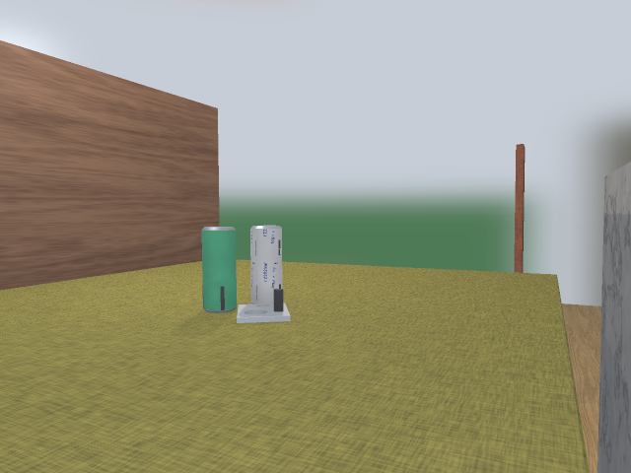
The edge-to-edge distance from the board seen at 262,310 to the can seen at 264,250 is 0.01 m.
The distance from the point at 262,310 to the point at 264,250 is 0.11 m.
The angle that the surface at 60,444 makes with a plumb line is 90°.
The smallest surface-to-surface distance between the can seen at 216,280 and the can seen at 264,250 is 0.03 m.
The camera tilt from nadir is 87°.
